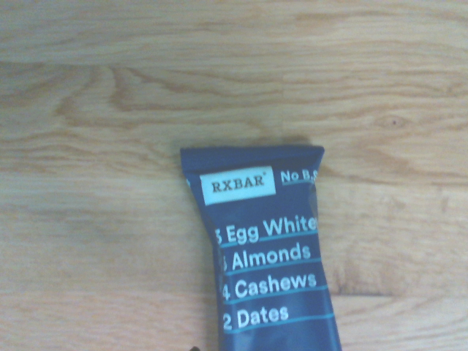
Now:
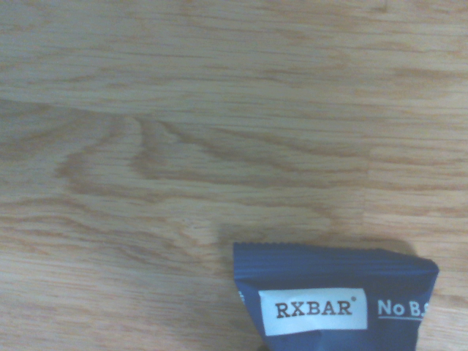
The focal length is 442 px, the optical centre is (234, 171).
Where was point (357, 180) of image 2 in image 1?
[275, 98]
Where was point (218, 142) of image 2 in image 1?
[172, 80]
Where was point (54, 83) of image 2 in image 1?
[44, 47]
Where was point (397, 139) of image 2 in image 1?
[302, 66]
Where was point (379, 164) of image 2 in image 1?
[291, 85]
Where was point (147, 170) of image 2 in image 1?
[121, 105]
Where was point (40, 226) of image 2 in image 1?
[47, 153]
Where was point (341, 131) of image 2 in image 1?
[261, 65]
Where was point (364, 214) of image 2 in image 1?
[283, 122]
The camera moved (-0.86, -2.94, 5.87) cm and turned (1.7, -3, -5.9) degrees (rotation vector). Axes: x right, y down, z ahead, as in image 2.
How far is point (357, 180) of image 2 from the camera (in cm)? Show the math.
Same point in image 1: (275, 98)
Lens distortion: small
With the camera's turn undone = (275, 98) rotated by (-1.7, 3, 5.9) degrees = (305, 117)
Shift in y = 117 - 180 = -63 px
Pixels from centre = 117 - 171 = -54 px
Depth = (focal length · move down - pixels from centre · move ahead) / shift = (442 · (-2.94) - (-54) · 5.87) / (-63) = (-1299.48 - (-316.98)) / (-63) = -982.5 / (-63) = 15.6 cm
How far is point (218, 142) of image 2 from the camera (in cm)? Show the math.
Same point in image 1: (172, 80)
Lens distortion: small
With the camera's turn undone = (172, 80) rotated by (-1.7, 3, 5.9) degrees = (205, 89)
Shift in y = 89 - 142 = -53 px
Pixels from centre = 89 - 171 = -82 px
Depth = (focal length · move down - pixels from centre · move ahead) / shift = (442 · (-2.94) - (-82) · 5.87) / (-53) = (-1299.48 - (-481.34)) / (-53) = -818.14 / (-53) = 15.4 cm
